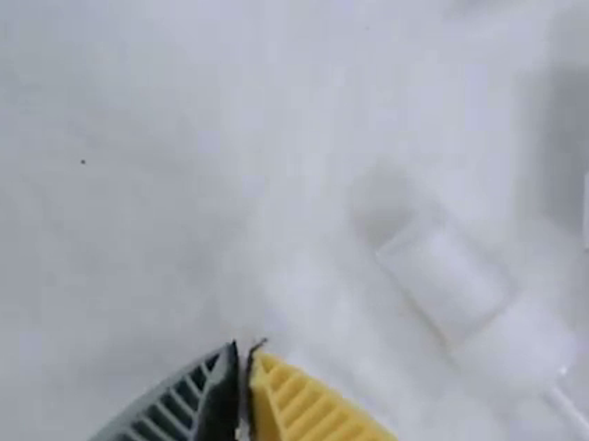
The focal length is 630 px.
What's the z-distance of the point at (66, 367) from the camera? Round it.
Answer:
0.14 m
What's the depth of the point at (187, 362) in this frame? Round it.
Answer:
0.14 m
What's the camera's distance to the point at (421, 106)? Round it.
Answer:
0.14 m
